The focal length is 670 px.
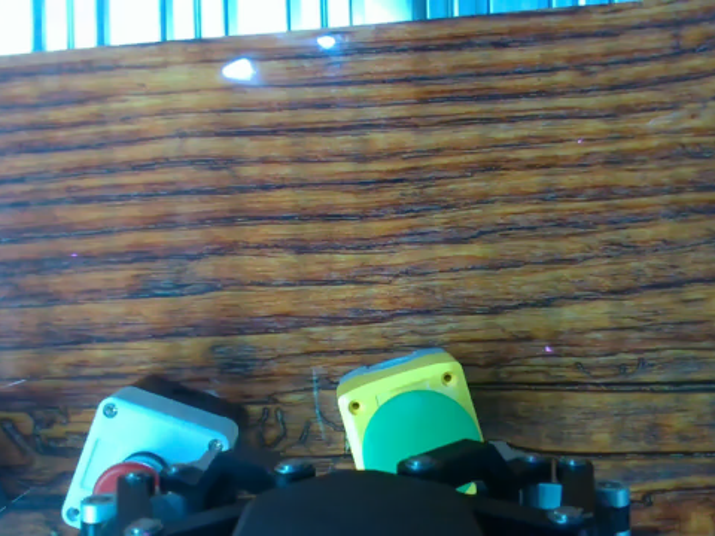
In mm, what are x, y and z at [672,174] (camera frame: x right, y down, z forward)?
(201, -59, 427)

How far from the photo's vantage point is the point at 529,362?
42.8 centimetres

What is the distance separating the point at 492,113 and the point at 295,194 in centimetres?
13.5

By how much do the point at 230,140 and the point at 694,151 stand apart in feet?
0.969

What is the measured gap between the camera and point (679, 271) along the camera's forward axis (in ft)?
1.401

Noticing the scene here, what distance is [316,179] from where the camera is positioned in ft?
1.401

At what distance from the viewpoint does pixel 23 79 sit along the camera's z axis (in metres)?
0.426

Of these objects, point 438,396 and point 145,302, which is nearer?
point 438,396

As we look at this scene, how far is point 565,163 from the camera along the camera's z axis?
0.427 m

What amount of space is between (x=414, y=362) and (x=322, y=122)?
162 millimetres

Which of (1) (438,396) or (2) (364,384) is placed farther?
(2) (364,384)

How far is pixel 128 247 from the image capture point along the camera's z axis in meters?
0.427

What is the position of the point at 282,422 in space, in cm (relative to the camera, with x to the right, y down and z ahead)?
(-4.8, 9.8, 42.8)

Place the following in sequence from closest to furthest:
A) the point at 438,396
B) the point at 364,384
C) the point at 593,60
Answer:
the point at 438,396
the point at 364,384
the point at 593,60

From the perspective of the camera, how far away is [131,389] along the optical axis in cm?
38.2

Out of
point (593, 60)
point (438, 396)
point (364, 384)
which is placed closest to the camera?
point (438, 396)

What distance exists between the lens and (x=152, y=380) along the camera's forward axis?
16.34 inches

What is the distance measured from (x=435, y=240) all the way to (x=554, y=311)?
0.089m

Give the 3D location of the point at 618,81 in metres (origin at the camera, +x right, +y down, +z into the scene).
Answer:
(0.166, -0.119, 0.426)

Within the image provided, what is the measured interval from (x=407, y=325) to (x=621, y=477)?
6.56 inches

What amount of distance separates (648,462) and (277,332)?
25.0 cm

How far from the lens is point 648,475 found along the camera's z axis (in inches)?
16.85

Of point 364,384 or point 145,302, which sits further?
point 145,302
